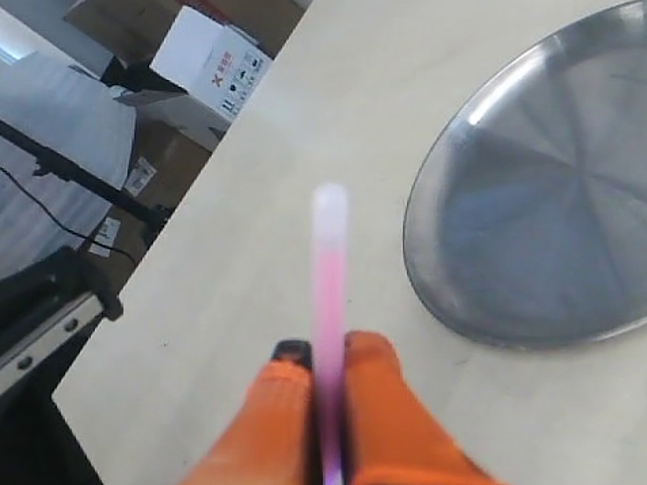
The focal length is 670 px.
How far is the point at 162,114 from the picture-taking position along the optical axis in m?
2.551

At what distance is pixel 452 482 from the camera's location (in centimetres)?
7.5

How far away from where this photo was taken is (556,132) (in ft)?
1.524

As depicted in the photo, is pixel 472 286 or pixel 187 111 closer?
pixel 472 286

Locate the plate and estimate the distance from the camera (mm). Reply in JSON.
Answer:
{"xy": [594, 199], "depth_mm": 409}

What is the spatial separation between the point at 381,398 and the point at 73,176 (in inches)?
77.73

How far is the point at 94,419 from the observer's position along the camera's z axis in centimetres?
81.6

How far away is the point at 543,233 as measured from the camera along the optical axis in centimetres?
42.5

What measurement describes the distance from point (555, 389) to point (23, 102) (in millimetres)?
2465

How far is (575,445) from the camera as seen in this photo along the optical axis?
0.339m

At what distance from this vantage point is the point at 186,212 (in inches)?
39.65

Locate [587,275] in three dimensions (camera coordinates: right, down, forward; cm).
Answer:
(15.0, 1.9, 38.3)

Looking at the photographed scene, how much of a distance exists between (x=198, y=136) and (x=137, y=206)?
540mm

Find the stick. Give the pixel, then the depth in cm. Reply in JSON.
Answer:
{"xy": [330, 282], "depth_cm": 10.2}

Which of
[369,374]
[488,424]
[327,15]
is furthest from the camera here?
[327,15]

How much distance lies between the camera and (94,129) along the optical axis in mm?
2368

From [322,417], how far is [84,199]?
7.920 ft

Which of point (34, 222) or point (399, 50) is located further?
point (34, 222)

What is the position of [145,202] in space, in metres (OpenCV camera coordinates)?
(-0.690, -0.156, 2.591)
